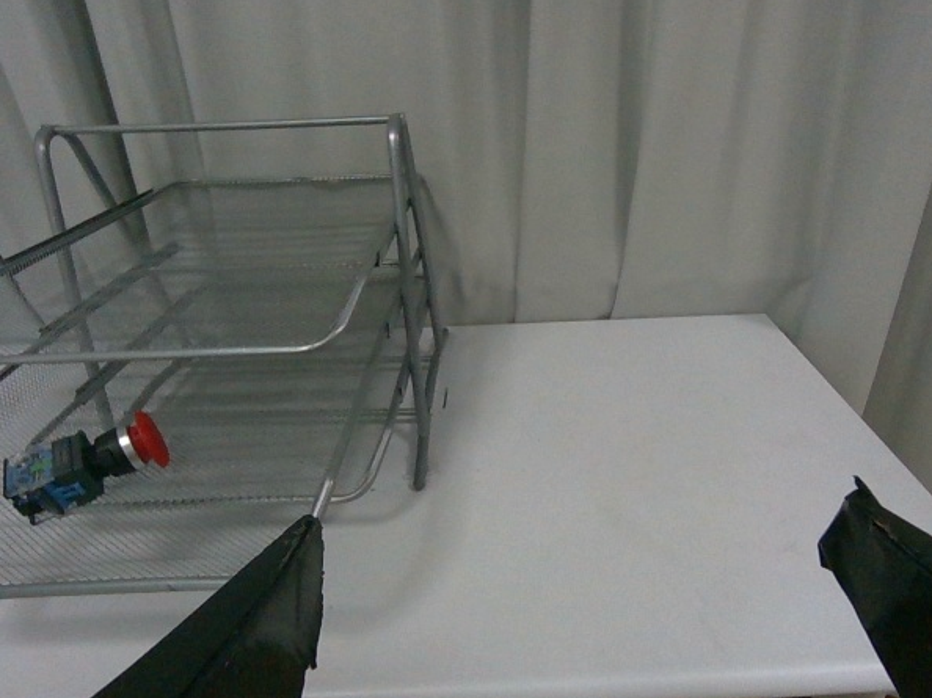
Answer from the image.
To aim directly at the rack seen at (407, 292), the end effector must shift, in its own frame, down.
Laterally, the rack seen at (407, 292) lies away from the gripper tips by 8.7 centimetres left.
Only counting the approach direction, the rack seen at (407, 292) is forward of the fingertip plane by 40.0 centimetres.
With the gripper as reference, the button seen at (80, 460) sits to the left.
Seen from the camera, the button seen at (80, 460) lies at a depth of 37.0 centimetres.
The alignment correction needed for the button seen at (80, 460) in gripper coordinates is 26.1 centimetres left and 15.8 centimetres down.
